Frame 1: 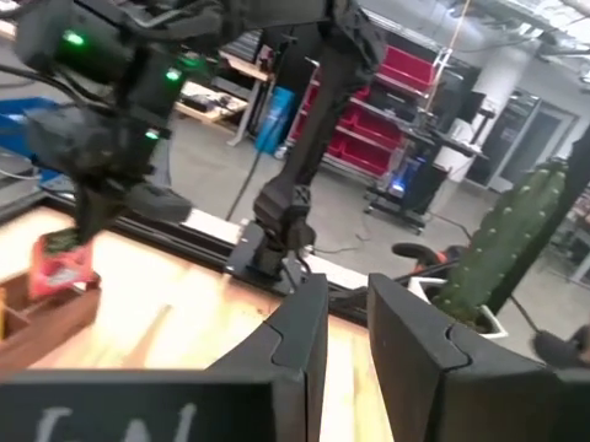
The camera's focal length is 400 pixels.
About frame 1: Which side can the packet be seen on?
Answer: Left.
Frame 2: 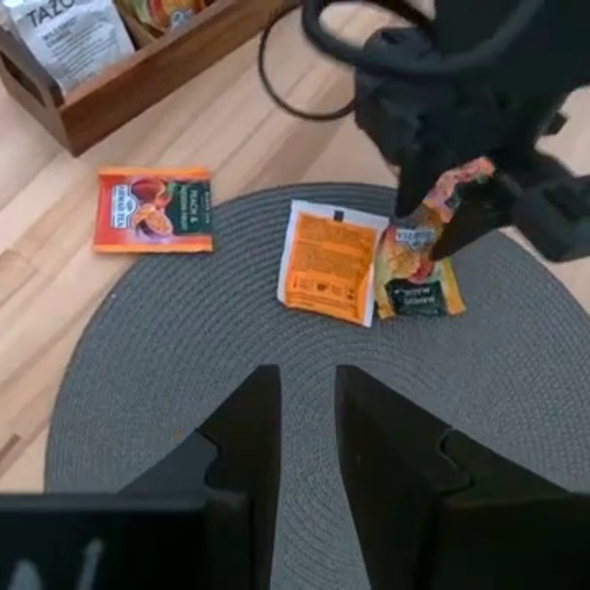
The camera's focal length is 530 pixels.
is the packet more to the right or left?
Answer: Left.
